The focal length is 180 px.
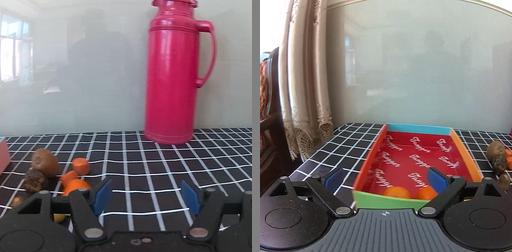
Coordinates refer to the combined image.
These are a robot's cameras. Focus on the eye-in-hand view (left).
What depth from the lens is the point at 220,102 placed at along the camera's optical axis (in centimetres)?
54.3

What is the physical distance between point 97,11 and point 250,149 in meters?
0.59

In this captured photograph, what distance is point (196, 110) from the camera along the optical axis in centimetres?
54.9

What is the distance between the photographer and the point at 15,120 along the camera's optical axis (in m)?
0.53

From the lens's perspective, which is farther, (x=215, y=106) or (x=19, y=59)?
(x=215, y=106)

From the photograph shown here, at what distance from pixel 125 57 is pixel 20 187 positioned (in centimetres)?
42.5

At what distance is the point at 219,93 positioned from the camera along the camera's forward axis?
1.752 feet

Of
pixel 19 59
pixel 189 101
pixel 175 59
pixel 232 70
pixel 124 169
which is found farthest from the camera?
pixel 232 70

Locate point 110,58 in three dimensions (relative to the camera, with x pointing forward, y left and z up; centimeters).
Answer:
(49.2, 4.7, 19.6)

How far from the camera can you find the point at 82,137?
18.93 inches

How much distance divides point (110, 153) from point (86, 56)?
29.1 cm

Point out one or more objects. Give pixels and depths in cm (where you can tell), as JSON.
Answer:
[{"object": "kiwi", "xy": [45, 161], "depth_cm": 27.2}, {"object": "small mandarin", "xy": [77, 186]}, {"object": "dark wrinkled fruit", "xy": [35, 182], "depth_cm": 24.6}, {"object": "pink thermos jug", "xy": [175, 73], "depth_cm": 39.5}]

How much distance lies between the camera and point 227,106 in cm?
54.8

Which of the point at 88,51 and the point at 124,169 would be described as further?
the point at 88,51

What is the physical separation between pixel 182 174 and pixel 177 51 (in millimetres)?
274

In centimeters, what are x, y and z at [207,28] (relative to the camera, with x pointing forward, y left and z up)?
(34.9, -18.6, 23.9)

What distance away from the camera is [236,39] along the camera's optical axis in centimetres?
47.5

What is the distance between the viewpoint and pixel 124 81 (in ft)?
1.69
